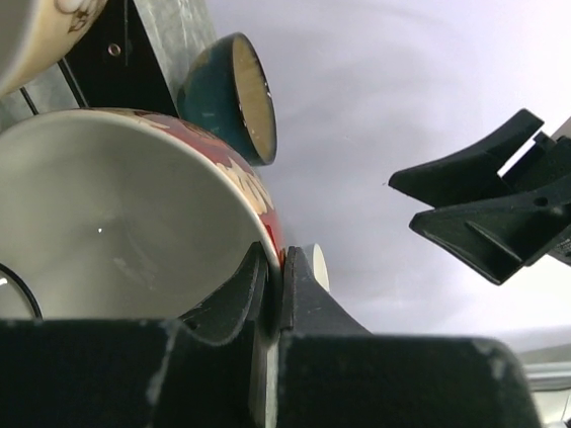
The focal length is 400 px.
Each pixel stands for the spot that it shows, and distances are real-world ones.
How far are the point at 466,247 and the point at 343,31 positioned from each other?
35.0 cm

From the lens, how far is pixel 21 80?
92 mm

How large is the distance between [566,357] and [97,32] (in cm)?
96.4

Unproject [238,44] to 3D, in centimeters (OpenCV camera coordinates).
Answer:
(-4.3, -15.8, 36.5)

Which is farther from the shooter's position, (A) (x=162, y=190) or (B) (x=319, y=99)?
(B) (x=319, y=99)

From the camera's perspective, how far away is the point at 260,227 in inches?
4.74

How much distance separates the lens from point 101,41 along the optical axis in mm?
184

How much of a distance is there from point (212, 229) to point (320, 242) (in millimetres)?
530

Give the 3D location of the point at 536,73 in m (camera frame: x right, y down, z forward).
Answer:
(0.331, -0.186, 0.504)

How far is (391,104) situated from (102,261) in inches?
18.53

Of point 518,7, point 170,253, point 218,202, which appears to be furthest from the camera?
point 518,7

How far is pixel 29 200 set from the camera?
14.1cm

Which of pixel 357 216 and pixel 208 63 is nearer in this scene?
pixel 208 63

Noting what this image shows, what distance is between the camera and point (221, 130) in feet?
1.106

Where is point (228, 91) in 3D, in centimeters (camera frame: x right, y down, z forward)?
(-4.6, -9.8, 31.8)

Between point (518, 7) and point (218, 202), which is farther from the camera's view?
point (518, 7)

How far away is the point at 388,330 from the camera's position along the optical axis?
2.579 feet

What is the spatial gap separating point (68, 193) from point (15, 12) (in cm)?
8.5

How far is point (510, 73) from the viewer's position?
0.508 m

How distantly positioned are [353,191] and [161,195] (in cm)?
49.1

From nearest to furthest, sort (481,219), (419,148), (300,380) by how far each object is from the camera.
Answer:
(300,380) < (481,219) < (419,148)

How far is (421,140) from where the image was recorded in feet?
1.865

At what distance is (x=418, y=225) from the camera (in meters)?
0.259
